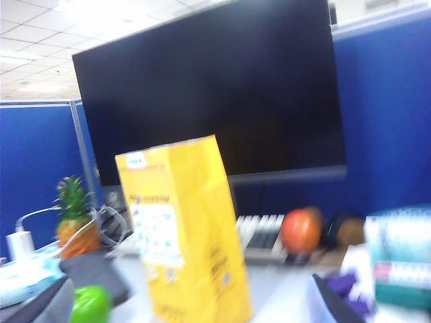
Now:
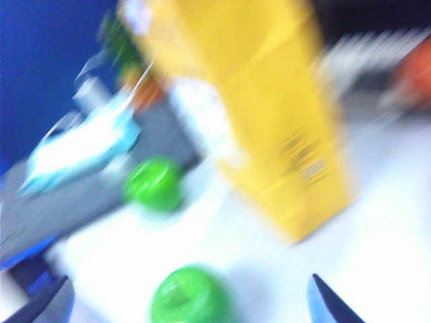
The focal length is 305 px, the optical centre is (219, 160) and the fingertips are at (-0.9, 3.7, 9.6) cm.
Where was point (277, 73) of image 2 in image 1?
[211, 202]
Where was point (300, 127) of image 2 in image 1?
[220, 241]
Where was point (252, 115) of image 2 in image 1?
[194, 225]
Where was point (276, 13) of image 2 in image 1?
[215, 168]
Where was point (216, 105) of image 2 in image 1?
[169, 220]
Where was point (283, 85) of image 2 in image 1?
[213, 211]
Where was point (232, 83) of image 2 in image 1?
[186, 202]
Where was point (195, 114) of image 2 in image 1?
[147, 234]
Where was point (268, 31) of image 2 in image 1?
[209, 177]
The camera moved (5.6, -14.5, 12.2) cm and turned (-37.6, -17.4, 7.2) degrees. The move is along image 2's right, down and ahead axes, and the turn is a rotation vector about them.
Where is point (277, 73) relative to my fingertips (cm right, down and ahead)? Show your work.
In image 1: (211, 202)
Lens distortion: small
With the camera's turn undone = (211, 202) rotated by (37.6, 17.4, -7.2) degrees = (307, -25)
Disparity in y = -25 − 73 = -98 px
Pixels from centre = -25 − 160 = -185 px
Depth = (focal length × move down − pixels from centre × move ahead) ÷ disparity = (305 × (-14.5) − (-185) × 12.2) ÷ (-98) = (-4422.5 − (-2257)) ÷ (-98) = -2165.5 ÷ (-98) = 22.1 cm
Right of the camera = (x − centre x) × depth ÷ focal length = (277 − 219) × 22.1 ÷ 305 = 4.2 cm
Down from the camera = (y − centre y) × depth ÷ focal length = (73 − 160) × 22.1 ÷ 305 = -6.3 cm
Offset = (right, down, depth) − fingertips = (4.2, -6.3, 22.1) − (-0.9, 3.7, 9.6) = (5.1, -10.0, 12.5) cm
Is that point where the fingertips would close? no
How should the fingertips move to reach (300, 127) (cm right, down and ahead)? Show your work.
In image 1: (220, 241)
Lens distortion: small
With the camera's turn undone = (220, 241) rotated by (37.6, 17.4, -7.2) degrees = (319, 22)
Disparity in y = 22 − 127 = -105 px
Pixels from centre = 22 − 160 = -138 px
Depth = (focal length × move down − pixels from centre × move ahead) ÷ disparity = (305 × (-14.5) − (-138) × 12.2) ÷ (-105) = (-4422.5 − (-1683.6)) ÷ (-105) = -2738.9 ÷ (-105) = 26.1 cm
Right of the camera = (x − centre x) × depth ÷ focal length = (300 − 219) × 26.1 ÷ 305 = 6.9 cm
Down from the camera = (y − centre y) × depth ÷ focal length = (127 − 160) × 26.1 ÷ 305 = -2.8 cm
Offset = (right, down, depth) − fingertips = (6.9, -2.8, 26.1) − (-0.9, 3.7, 9.6) = (7.8, -6.5, 16.5) cm
Is that point where the fingertips would close? no
